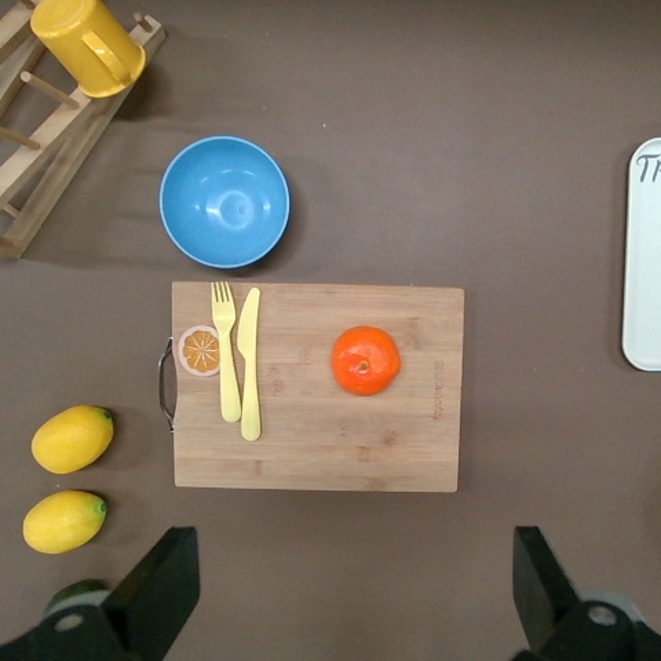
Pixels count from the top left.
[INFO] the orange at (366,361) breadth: 7 centimetres
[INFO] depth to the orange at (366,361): 55 centimetres
